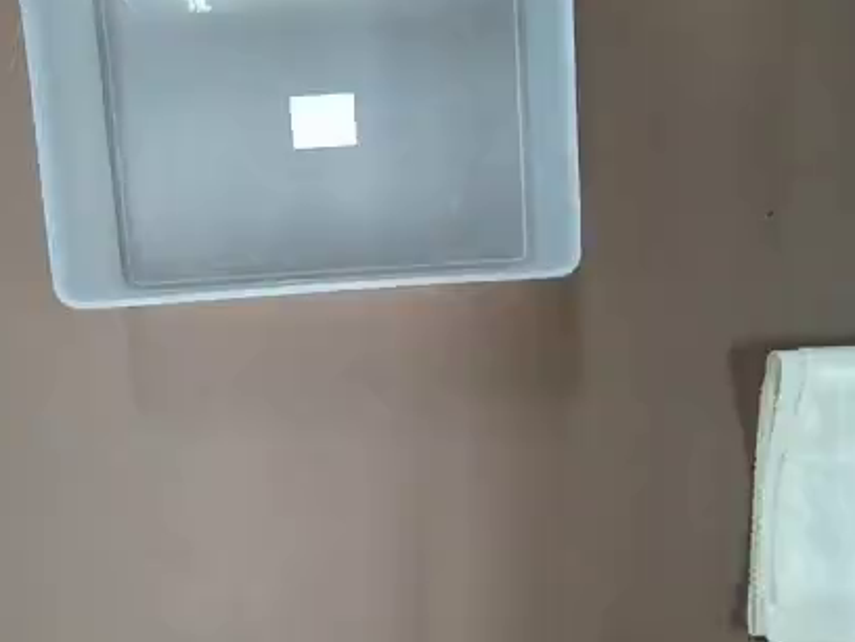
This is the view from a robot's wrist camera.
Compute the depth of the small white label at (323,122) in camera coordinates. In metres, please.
About 0.58 metres.
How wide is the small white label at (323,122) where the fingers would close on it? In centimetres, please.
4 centimetres
